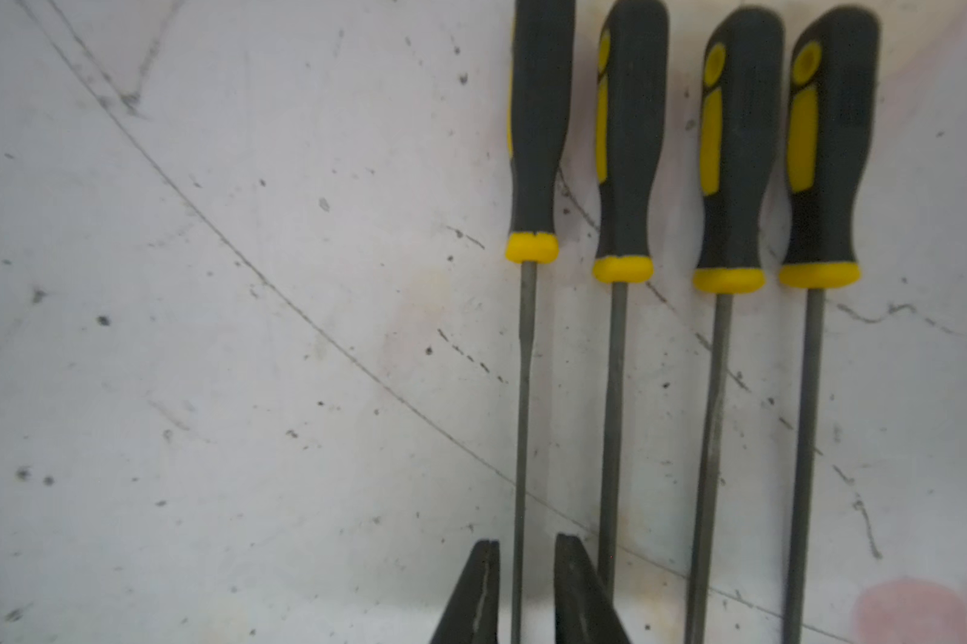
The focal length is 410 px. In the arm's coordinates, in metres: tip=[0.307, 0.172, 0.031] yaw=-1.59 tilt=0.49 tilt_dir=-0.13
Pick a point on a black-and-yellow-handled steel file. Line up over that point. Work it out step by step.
Black-and-yellow-handled steel file: pixel (837, 50)
Going straight down, the gripper lands at: (521, 530)
Offset right in the image ≈ 0.072 m
Offset up in the image ≈ 0.112 m
Image right, in the arm's axes = (cos(yaw), sin(yaw)) = (cos(-1.59), sin(-1.59)) = (-0.019, -1.000)
Image up, in the arm's axes = (-sin(yaw), cos(yaw)) = (1.000, -0.019)
Move = offset right * image right + offset up * image up = 0.072 * (-0.019, -1.000) + 0.112 * (1.000, -0.019) = (0.111, -0.074) m
Goal = tip + move = (0.307, 0.172) + (0.111, -0.074) = (0.418, 0.098) m
Length of the move = sqrt(0.111^2 + (-0.074)^2) = 0.133 m
Lined up before moving (within 0.02 m)? 0.133 >= 0.02, so no
